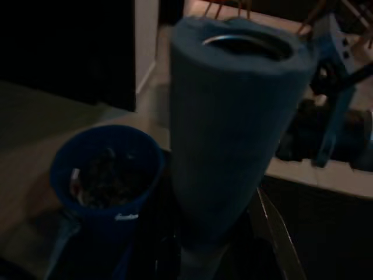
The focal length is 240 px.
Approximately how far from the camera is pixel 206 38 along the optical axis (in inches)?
2.40

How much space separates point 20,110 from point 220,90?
1098mm

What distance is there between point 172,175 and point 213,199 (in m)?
0.014

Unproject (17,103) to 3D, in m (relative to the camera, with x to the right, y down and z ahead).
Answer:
(-0.676, -0.144, 0.935)

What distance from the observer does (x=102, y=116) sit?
965mm

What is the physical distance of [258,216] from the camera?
0.221 feet

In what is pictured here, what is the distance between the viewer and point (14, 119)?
0.893 meters

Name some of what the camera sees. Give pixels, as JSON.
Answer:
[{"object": "bin", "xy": [107, 175]}]

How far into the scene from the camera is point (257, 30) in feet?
0.213

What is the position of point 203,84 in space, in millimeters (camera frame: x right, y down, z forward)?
(3, -12, 50)

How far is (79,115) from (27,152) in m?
0.223

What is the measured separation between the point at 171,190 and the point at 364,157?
0.696 feet

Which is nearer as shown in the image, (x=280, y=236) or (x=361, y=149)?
(x=280, y=236)

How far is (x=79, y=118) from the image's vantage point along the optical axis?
937mm

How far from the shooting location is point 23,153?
0.852m

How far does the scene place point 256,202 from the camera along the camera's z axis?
71 mm

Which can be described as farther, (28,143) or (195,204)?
(28,143)
